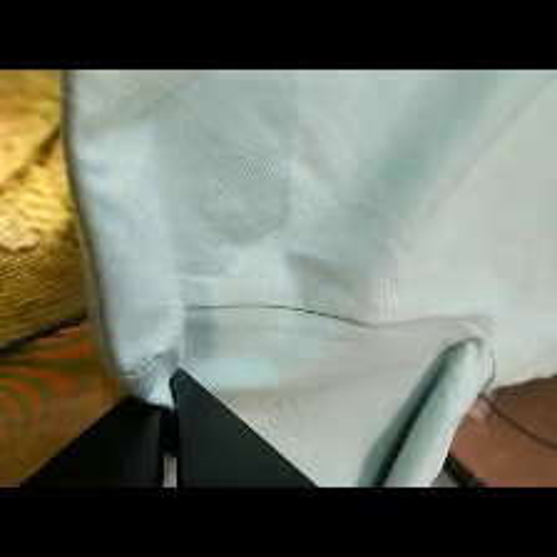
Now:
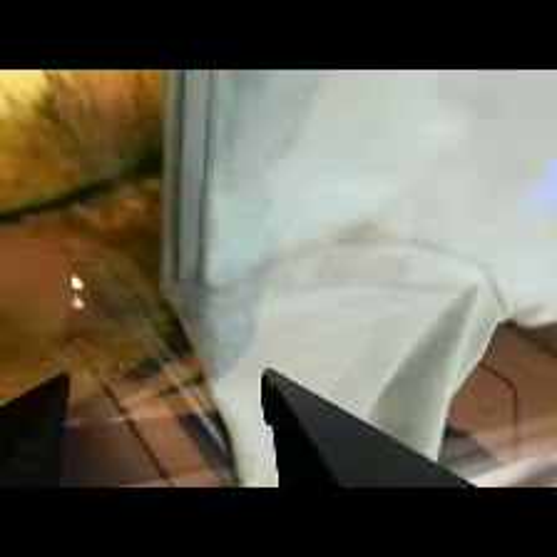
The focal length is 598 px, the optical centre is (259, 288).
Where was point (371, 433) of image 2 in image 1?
on the gripper
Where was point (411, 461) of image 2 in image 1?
on the gripper
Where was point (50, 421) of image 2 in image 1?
on the gripper
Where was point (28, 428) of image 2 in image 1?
on the gripper
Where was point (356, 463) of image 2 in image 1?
on the gripper
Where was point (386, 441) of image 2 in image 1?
on the gripper
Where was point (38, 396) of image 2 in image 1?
on the gripper
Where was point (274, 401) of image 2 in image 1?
on the gripper
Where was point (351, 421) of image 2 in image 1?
on the gripper
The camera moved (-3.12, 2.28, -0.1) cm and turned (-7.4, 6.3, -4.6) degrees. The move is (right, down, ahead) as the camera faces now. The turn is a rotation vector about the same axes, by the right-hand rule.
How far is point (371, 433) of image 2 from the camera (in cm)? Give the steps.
Same point in image 1: it moves with the camera, so can't triangulate
Depth by eye ≈ 12.2 cm
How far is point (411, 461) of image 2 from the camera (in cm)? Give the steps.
Same point in image 1: it moves with the camera, so can't triangulate
Depth by eye ≈ 11.0 cm
